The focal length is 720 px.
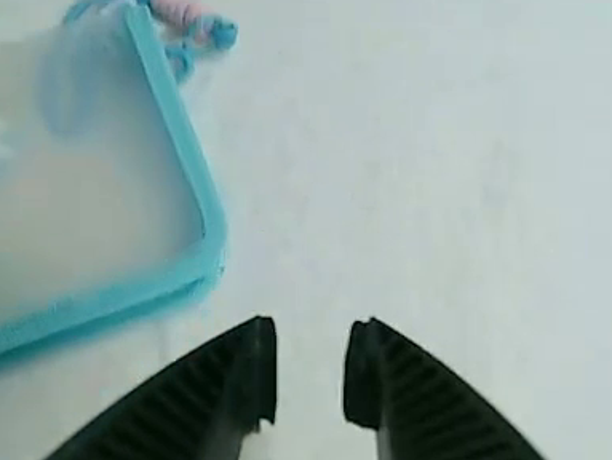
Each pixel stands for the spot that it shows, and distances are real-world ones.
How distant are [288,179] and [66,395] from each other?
5.03 inches

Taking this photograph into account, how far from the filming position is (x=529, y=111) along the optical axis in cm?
34.7

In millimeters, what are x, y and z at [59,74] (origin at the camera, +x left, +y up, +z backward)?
(113, 71, -333)

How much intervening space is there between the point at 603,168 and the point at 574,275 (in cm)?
5.8

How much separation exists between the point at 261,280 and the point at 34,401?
0.098 meters

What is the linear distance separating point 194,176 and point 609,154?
19.5 cm

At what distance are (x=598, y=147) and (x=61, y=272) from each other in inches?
9.83

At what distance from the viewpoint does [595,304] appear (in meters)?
0.309

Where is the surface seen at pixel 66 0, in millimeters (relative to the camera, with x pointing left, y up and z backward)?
(115, 110, -350)

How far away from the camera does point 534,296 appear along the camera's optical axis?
30.8 cm

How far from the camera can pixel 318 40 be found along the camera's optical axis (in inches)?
13.92

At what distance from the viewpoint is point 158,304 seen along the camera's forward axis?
0.294 metres

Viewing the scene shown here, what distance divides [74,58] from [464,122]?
0.185 m

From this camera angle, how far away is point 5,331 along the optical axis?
283mm

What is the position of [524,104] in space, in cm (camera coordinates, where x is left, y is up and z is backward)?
(-10.6, 6.1, -34.8)

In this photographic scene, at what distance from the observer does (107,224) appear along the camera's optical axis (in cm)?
30.7

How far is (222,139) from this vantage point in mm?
327

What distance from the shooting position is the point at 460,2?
37.1 cm
